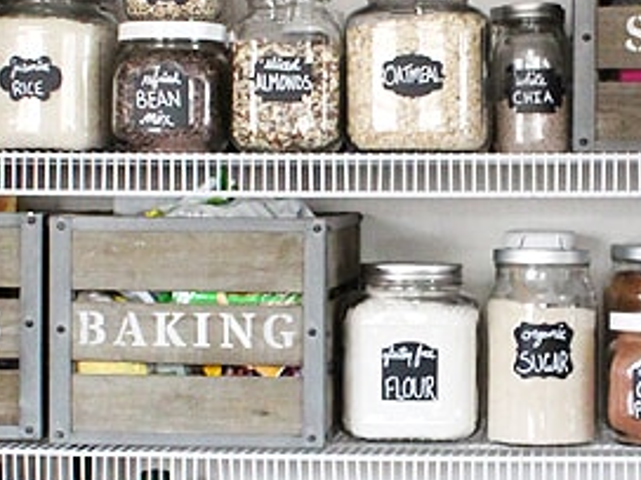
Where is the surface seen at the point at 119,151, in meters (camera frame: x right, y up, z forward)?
(-0.23, 0.10, 2.22)

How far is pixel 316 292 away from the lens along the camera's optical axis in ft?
7.09

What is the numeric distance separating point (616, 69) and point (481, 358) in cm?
40

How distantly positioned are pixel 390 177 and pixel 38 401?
1.58 feet

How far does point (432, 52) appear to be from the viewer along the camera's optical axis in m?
2.13

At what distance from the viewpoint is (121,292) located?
222 centimetres

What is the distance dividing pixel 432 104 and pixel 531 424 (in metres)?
0.38

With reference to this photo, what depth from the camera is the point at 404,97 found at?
84.3 inches

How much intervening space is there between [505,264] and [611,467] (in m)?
0.27

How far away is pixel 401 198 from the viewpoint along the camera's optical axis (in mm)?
2360

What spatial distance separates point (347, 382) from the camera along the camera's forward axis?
2.22 m

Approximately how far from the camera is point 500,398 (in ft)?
7.14

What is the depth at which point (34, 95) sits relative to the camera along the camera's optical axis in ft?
7.23

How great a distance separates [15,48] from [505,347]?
0.66m

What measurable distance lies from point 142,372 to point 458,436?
1.22 feet

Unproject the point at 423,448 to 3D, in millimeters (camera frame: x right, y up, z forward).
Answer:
(118, -240, 2182)

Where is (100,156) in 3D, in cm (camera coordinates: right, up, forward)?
(-25, 9, 218)

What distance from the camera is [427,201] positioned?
7.95 feet
